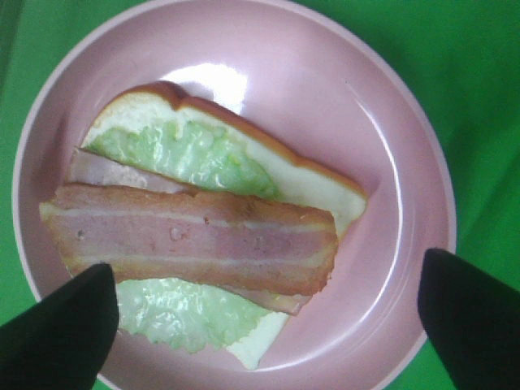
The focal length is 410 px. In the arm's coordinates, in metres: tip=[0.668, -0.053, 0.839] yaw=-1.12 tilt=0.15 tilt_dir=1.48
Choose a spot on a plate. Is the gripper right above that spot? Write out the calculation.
Plate: at (277, 62)
Spot straight below the gripper: (274, 210)
Offset right in the picture ≈ -0.003 m
Offset up in the picture ≈ 0.063 m
Picture right, in the arm's axes = (cos(yaw), sin(yaw)) = (cos(-1.12), sin(-1.12)) = (0.436, -0.900)
Picture up, in the arm's axes = (-sin(yaw), cos(yaw)) = (0.900, 0.436)
Move = offset right * picture right + offset up * picture up = -0.003 * (0.436, -0.900) + 0.063 * (0.900, 0.436) = (0.055, 0.030) m
Target = tip + move = (0.668, -0.053) + (0.055, 0.030) = (0.723, -0.023) m
Length of the move = sqrt(0.055^2 + 0.030^2) = 0.063 m
Lined up (within 0.02 m)? 0.063 >= 0.02, so no
